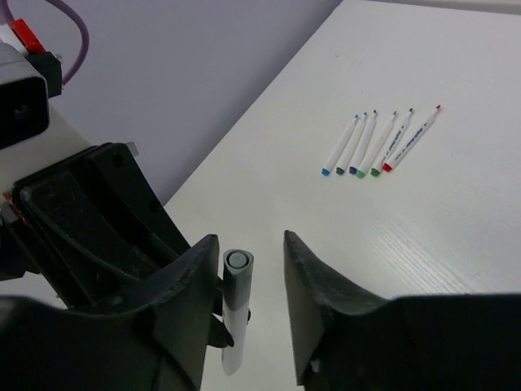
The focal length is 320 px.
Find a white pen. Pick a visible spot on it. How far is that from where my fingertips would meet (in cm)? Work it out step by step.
Where the fingertips would meet: at (250, 239), depth ≈ 14.9 cm
White pen: at (369, 158), depth ≈ 45.8 cm
Forward = object depth - fingertip depth = 45.8 - 14.9 = 30.9 cm
Right of the fingertips ≈ 15.9 cm
Down from the fingertips ≈ -7.5 cm
Total distance = √(forward² + right² + down²) = √(30.9² + 15.9² + (-7.5)²) = 35.6 cm
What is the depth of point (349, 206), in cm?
44.6
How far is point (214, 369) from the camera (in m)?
0.462
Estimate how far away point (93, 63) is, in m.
0.614
